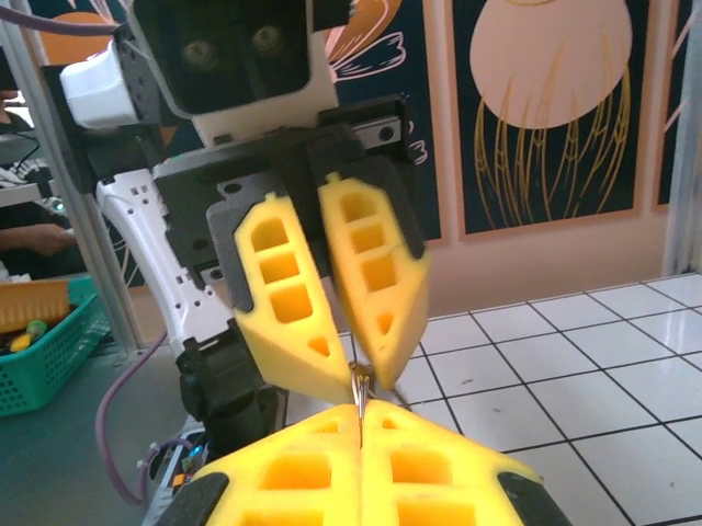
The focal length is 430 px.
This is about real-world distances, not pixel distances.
[request] Distance of the spot at (404, 170) relative to the spot at (93, 307)?
[reply] 0.763 m
[request] How far is the spot at (337, 224) from where the picture was taken?
[reply] 0.135 m
[request] Estimate how far from the lens the spot at (205, 374) is.
[reply] 0.416 m
[request] Estimate how far the spot at (689, 277) lies from the spot at (653, 124) in the physical scene.
[reply] 0.266 m
[request] From the camera's viewpoint, is the spot at (653, 124) closer in than the spot at (404, 170)? Reply YES or NO.
[reply] NO
[request] Estimate depth: the spot at (593, 220).
[reply] 0.770 m
